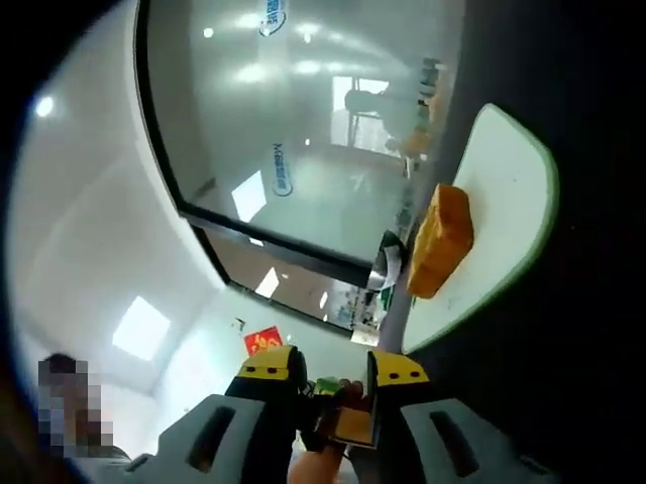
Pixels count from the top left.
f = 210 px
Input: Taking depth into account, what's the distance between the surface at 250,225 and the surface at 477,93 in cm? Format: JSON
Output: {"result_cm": 112.0}
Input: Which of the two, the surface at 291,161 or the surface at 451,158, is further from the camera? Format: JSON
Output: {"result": "surface at 291,161"}
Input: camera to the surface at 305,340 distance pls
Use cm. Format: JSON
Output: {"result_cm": 163.6}
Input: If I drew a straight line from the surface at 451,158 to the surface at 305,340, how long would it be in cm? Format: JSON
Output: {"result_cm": 167.6}
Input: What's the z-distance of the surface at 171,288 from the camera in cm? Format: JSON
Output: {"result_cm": 145.4}
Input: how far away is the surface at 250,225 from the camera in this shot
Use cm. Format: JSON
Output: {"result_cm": 109.0}
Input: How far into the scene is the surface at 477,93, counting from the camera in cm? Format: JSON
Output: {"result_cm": 17.2}
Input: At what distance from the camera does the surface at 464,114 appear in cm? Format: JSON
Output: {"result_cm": 23.9}
